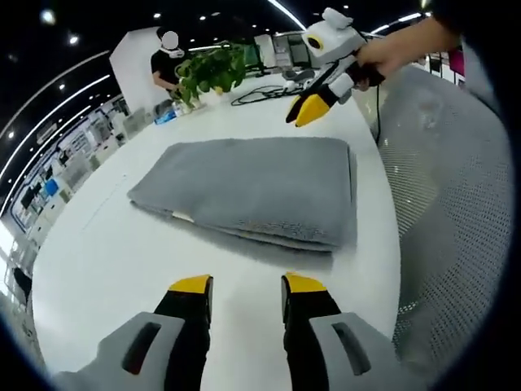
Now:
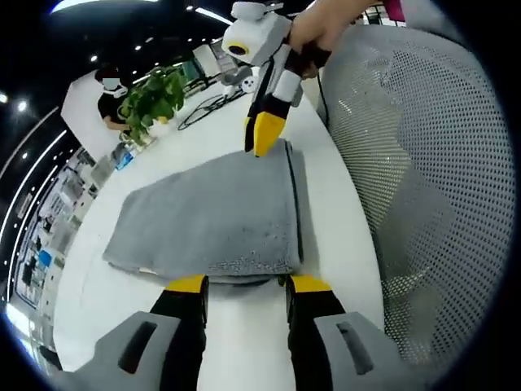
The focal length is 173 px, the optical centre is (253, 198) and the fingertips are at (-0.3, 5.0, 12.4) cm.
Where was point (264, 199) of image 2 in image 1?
[324, 181]
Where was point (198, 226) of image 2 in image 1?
[248, 189]
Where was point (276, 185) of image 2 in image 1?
[335, 176]
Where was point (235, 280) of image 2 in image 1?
[287, 243]
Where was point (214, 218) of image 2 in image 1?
[267, 186]
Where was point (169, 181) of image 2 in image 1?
[223, 143]
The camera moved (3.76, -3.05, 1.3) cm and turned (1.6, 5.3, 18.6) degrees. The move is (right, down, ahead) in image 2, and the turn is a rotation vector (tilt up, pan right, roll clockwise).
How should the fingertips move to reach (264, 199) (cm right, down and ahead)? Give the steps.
In image 1: (324, 181)
Lens distortion: too large to triangulate
Depth by eye: about 16.8 cm
Right of the camera = (x - centre x) * depth / focal length = (264 - 253) * 16.8 / 173 = 1.1 cm
Down from the camera = (y - centre y) * depth / focal length = (199 - 198) * 16.8 / 173 = 0.1 cm
Offset = (right, down, depth) - fingertips = (1.1, 0.1, 16.8) - (-0.3, 5.0, 12.4) = (1.4, -4.9, 4.4) cm
Between the fingers? no
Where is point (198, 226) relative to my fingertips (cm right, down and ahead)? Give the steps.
In image 1: (248, 189)
Lens distortion: too large to triangulate
Depth by eye: about 17.8 cm
Right of the camera: about -6.0 cm
Down from the camera: about 3.0 cm
Offset = (right, down, depth) - fingertips = (-6.0, 3.0, 17.8) - (-0.3, 5.0, 12.4) = (-5.7, -2.0, 5.4) cm
Between the fingers? no
